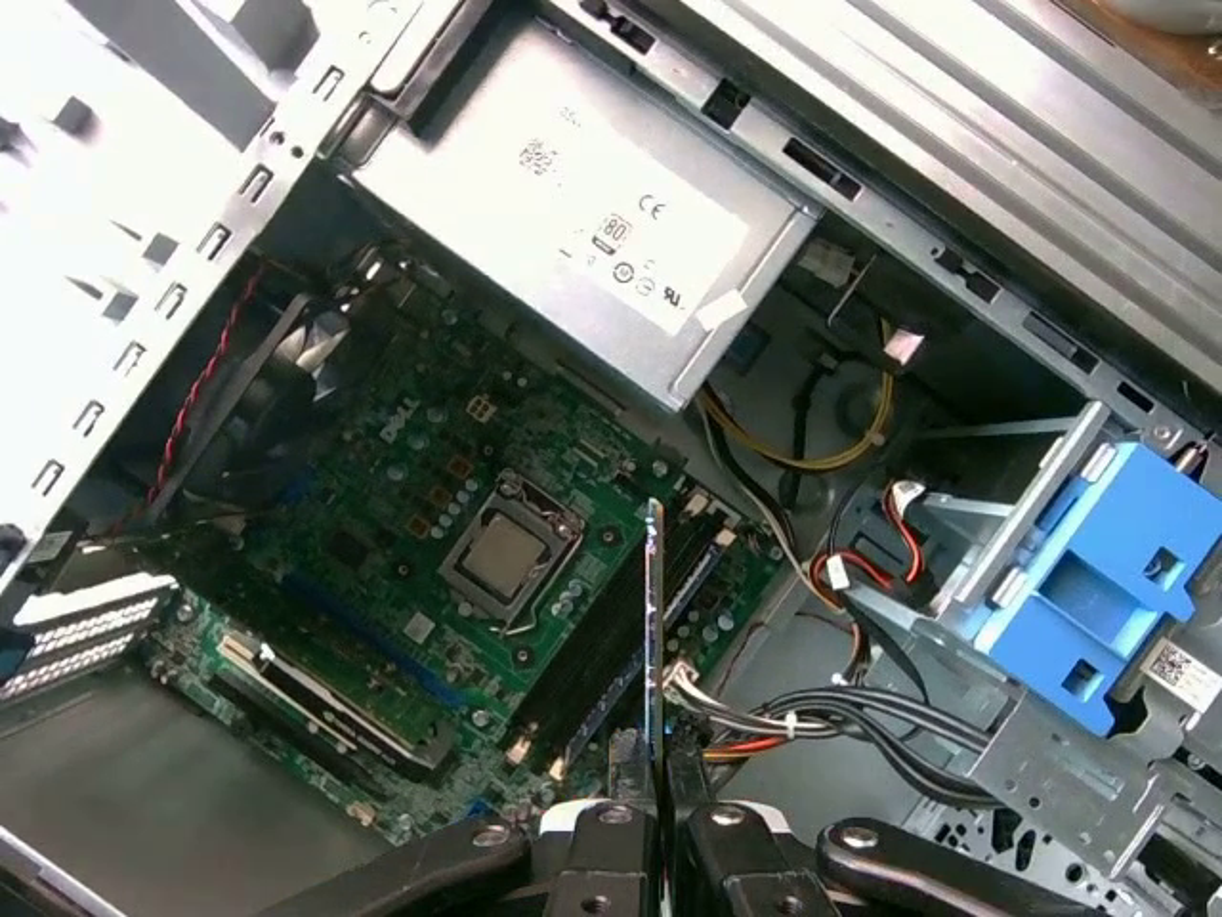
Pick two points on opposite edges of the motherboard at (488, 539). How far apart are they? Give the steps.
Actual span ≈ 24.6 cm
Edge pixels: (286, 766), (606, 409)
Span in the image = sqrt((606 - 286)^2 + (766 - 409)^2) = 479 px
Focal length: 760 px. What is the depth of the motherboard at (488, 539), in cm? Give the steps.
Distance = focal length * actual span / span in the image = 760 * 24.6 / 479 = 39.0 cm
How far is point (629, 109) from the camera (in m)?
0.241
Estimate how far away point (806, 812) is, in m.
0.409
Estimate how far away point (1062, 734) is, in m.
0.239
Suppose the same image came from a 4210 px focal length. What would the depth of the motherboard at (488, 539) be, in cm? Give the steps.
Distance = focal length * actual span / span in the image = 4210 * 24.6 / 479 = 216.2 cm
